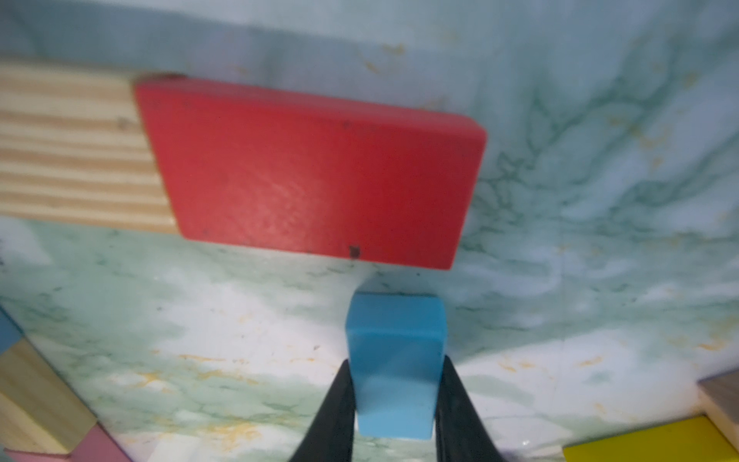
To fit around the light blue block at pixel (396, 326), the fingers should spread 2.8 cm.
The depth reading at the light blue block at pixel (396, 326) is 7.3 cm.
